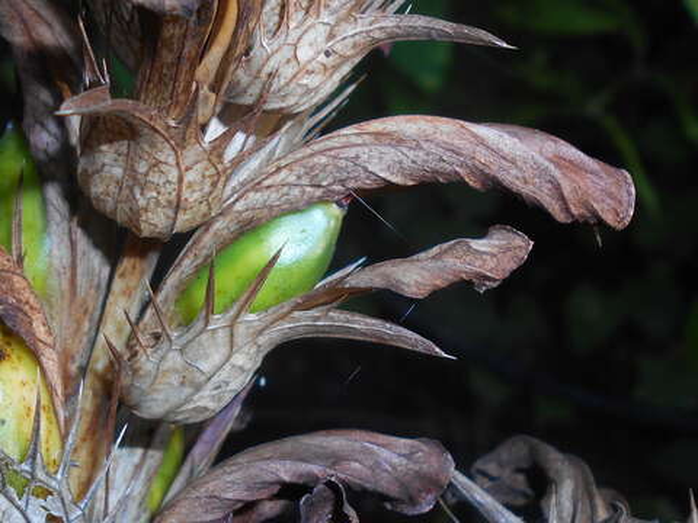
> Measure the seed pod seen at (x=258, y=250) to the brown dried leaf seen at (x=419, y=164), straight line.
0.020 m.
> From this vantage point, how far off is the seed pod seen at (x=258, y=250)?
0.163 m.
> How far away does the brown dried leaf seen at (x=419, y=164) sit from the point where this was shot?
0.159 m.
